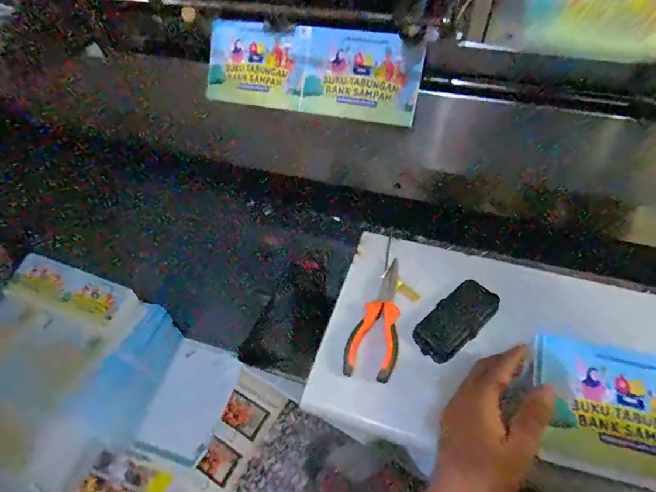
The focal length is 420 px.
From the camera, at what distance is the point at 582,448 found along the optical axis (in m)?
0.388

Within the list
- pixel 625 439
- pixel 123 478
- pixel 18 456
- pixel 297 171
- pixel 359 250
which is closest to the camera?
pixel 625 439

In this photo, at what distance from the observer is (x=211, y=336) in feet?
3.816

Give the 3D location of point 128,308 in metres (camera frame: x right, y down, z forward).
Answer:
(-0.525, 0.164, 1.094)

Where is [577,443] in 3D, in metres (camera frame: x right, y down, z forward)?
(0.234, 0.185, 0.390)

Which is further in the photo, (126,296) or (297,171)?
(126,296)

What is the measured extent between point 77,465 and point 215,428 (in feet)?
1.078

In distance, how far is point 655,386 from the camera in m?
0.392

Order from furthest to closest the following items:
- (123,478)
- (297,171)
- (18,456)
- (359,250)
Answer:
(123,478) → (18,456) → (297,171) → (359,250)

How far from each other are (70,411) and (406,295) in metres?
0.950

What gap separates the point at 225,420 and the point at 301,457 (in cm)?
22.1

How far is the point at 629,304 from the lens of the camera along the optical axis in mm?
514

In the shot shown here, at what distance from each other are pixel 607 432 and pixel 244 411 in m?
0.884

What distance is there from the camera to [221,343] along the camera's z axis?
117.4 centimetres

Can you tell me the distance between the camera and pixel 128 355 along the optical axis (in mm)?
1112

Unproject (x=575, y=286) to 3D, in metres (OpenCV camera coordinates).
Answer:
(0.320, 0.053, 0.538)

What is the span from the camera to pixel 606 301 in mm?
526

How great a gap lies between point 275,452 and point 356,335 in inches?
27.98

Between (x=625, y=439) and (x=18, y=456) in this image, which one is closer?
(x=625, y=439)

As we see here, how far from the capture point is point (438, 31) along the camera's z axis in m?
0.517

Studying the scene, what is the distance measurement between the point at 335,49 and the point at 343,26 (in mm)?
30

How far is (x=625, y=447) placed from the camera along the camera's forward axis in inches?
14.75

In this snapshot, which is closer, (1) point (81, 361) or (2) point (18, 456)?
(2) point (18, 456)
